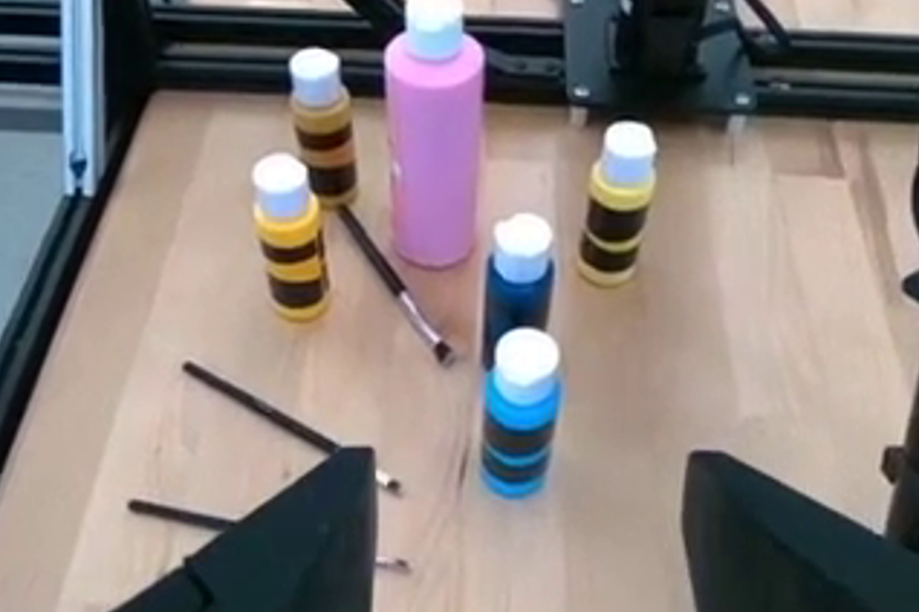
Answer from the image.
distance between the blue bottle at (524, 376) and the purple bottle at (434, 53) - 0.167m
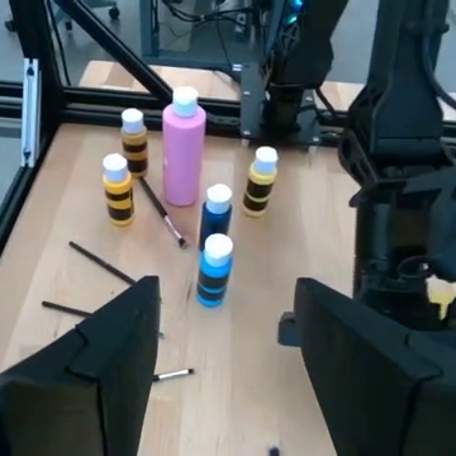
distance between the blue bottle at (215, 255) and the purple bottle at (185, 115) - 0.165m
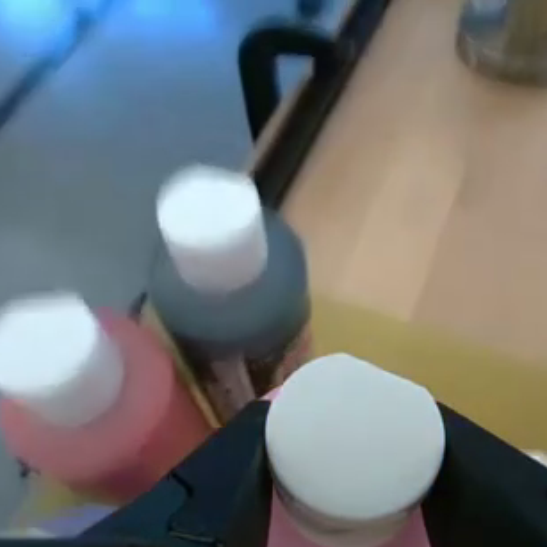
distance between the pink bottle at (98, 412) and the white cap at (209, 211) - 0.059m
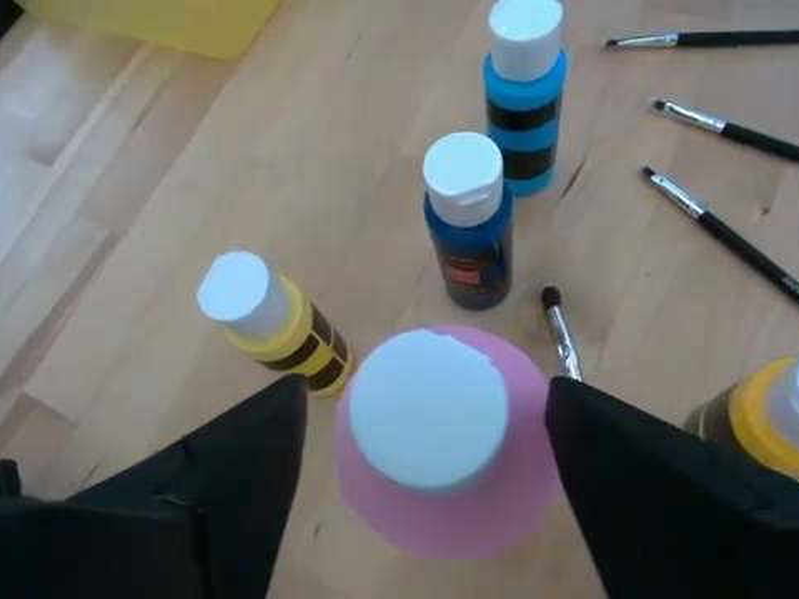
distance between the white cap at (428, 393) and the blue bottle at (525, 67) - 0.162m
